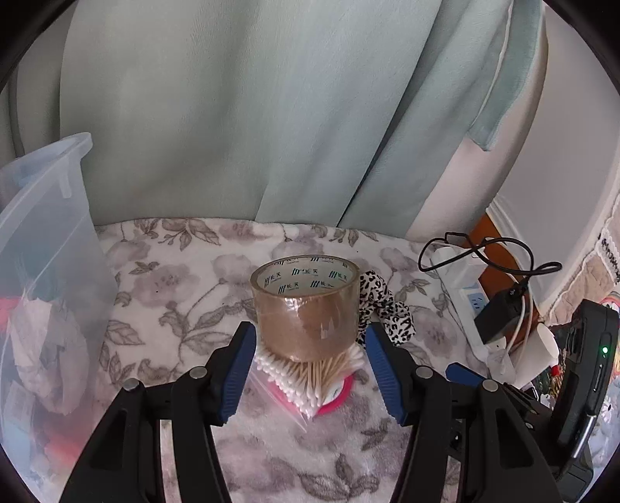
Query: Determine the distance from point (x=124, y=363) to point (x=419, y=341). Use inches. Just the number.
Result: 11.5
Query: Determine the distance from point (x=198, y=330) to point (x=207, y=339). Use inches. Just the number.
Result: 0.5
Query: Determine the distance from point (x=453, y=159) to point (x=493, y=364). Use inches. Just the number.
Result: 10.8
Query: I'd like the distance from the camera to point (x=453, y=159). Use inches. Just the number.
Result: 10.5
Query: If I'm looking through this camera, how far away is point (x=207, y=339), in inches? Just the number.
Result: 7.4
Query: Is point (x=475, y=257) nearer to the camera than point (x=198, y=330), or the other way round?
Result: point (x=198, y=330)
